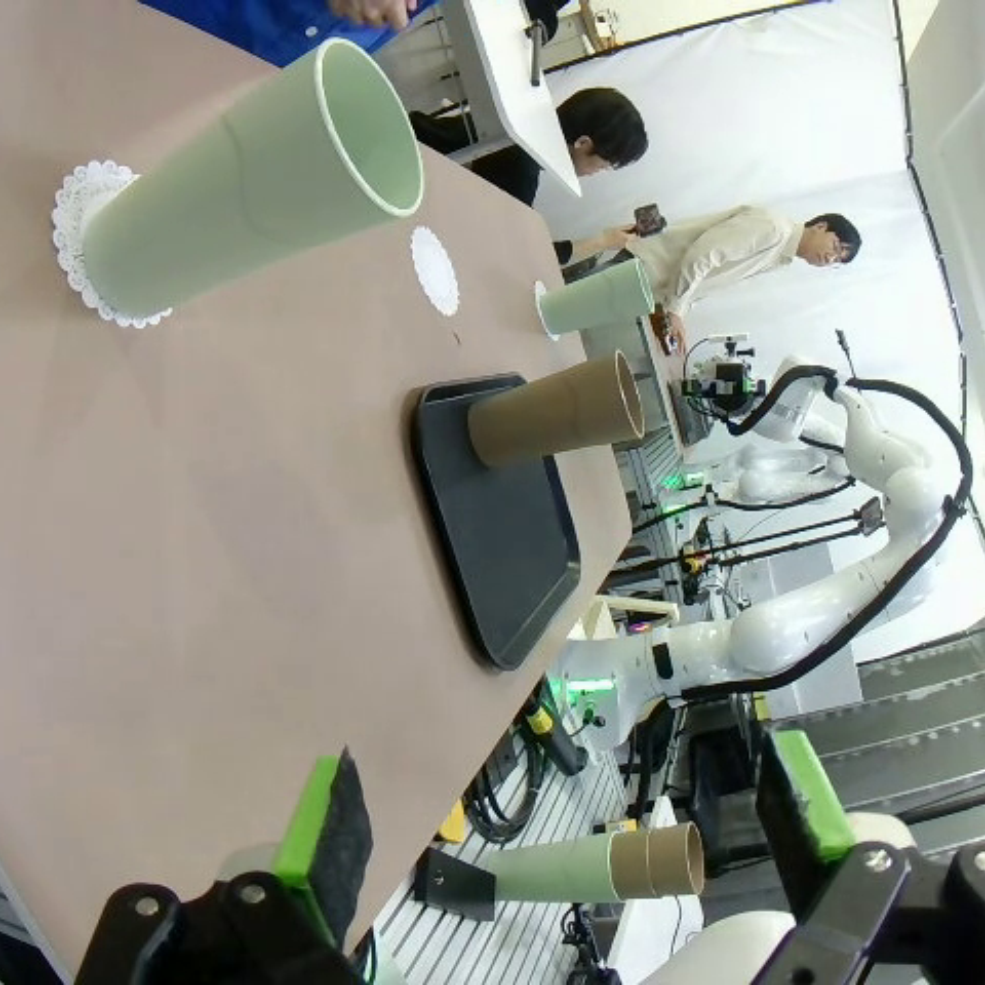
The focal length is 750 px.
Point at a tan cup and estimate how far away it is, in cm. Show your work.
Pixel: (585, 405)
Edges: (545, 378), (563, 450)
Apparent size = sqrt((563 - 545)^2 + (450 - 378)^2) = 74 px
Physical size: about 6.9 cm
Distance from the camera = focal length * physical size / apparent size = 750 * 6.9 / 74 = 69.9 cm
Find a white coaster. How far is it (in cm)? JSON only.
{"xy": [436, 267], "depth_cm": 73.0}
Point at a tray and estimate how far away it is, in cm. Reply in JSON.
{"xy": [503, 522], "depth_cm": 74.3}
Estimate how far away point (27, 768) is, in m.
0.219
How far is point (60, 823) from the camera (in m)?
0.225
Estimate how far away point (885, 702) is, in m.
4.719
